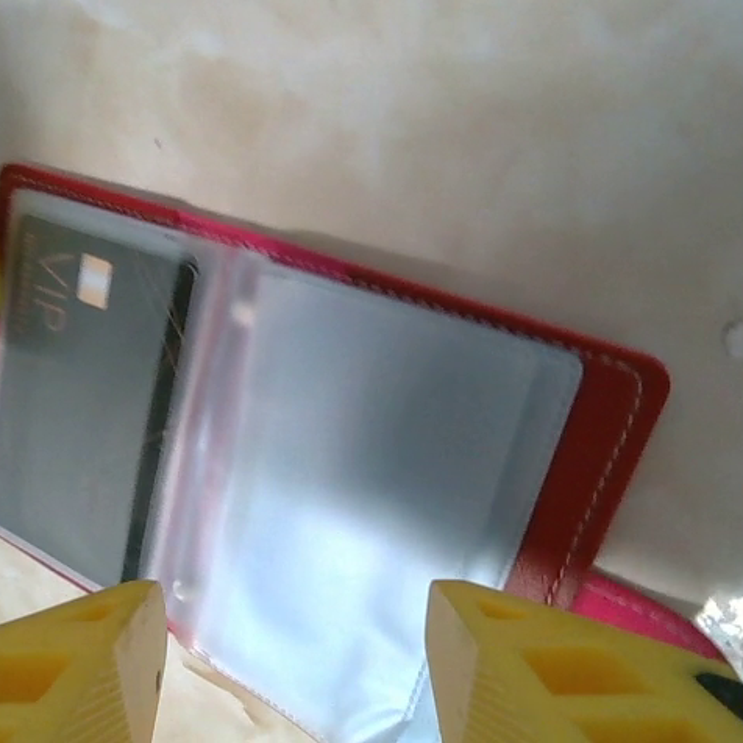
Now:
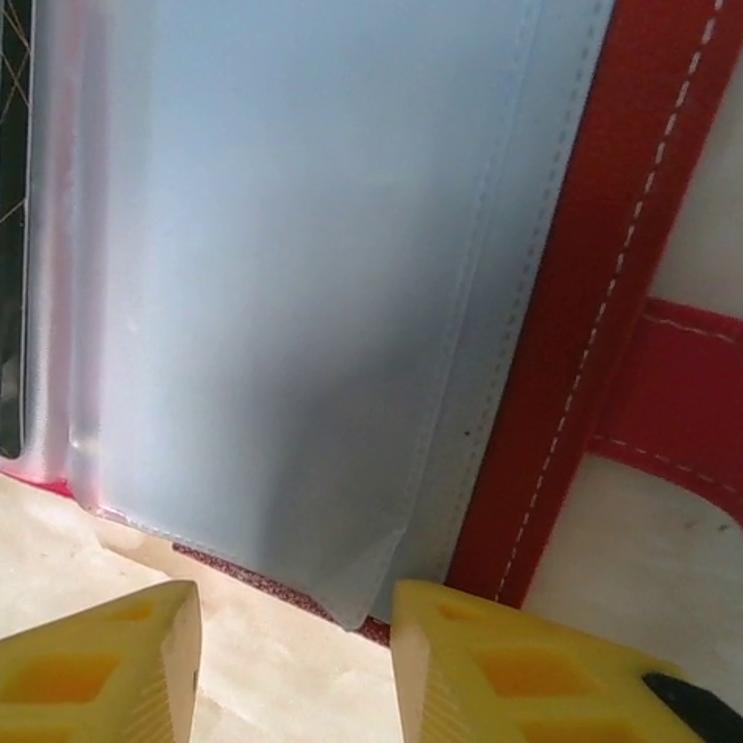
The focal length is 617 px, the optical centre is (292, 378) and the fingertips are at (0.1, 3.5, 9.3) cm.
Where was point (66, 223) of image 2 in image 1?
[193, 451]
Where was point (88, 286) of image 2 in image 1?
[204, 491]
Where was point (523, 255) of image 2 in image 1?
[516, 527]
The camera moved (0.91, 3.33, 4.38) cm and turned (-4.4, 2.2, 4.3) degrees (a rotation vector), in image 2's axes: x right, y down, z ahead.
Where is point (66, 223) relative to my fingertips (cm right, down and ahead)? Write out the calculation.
In image 1: (193, 451)
Lens distortion: small
Without the rotation = (193, 451) rotated by (4.4, -2.2, -4.3) degrees = (173, 412)
Disparity in y = 412 − 223 = 189 px
Pixels from centre = 412 − 378 = 34 px
Depth = (focal length × move down − pixels from centre × move ahead) / disparity = (617 × 3.33 − 34 × 4.38) / 189 = (2054.61 − 148.92) / 189 = 1905.69 / 189 = 10.1 cm
Right of the camera = (x − centre x) × depth / focal length = (66 − 292) × 10.1 / 617 = -3.7 cm
Down from the camera = (y − centre y) × depth / focal length = (223 − 378) × 10.1 / 617 = -2.5 cm
Offset = (right, down, depth) − fingertips = (-3.7, -2.5, 10.1) − (0.1, 3.5, 9.3) = (-3.8, -6.0, 0.8) cm
Between the fingers? no
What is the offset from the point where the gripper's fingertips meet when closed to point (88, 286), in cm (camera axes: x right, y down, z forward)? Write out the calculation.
In image 1: (204, 491)
Lens distortion: small
Without the rotation = (204, 491) rotated by (4.4, -2.2, -4.3) degrees = (188, 450)
Disparity in y = 450 − 286 = 164 px
Pixels from centre = 450 − 378 = 72 px
Depth = (focal length × move down − pixels from centre × move ahead) / disparity = (617 × 3.33 − 72 × 4.38) / 164 = (2054.61 − 315.36) / 164 = 1739.25 / 164 = 10.6 cm
Right of the camera = (x − centre x) × depth / focal length = (88 − 292) × 10.6 / 617 = -3.5 cm
Down from the camera = (y − centre y) × depth / focal length = (286 − 378) × 10.6 / 617 = -1.6 cm
Offset = (right, down, depth) − fingertips = (-3.5, -1.6, 10.6) − (0.1, 3.5, 9.3) = (-3.6, -5.1, 1.3) cm
Between the fingers? no
